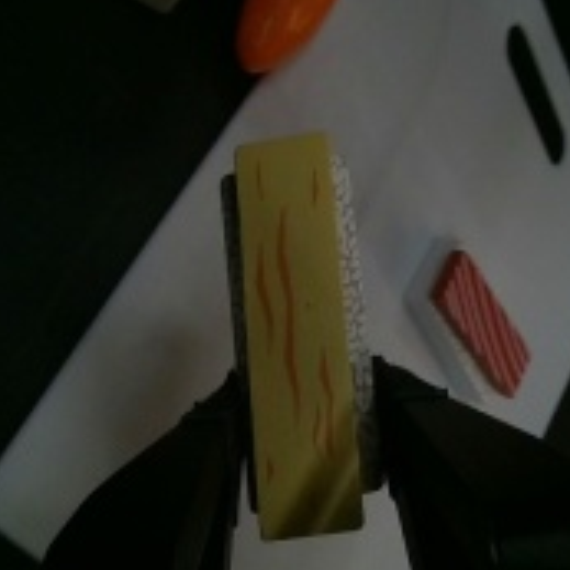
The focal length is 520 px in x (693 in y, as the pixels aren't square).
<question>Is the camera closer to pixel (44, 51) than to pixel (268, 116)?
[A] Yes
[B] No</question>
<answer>A</answer>
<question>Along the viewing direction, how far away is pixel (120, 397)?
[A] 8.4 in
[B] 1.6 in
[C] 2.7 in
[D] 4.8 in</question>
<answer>A</answer>
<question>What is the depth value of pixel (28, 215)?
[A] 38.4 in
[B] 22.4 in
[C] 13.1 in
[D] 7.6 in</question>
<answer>D</answer>
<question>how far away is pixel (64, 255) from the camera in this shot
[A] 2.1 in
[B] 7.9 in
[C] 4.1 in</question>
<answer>B</answer>
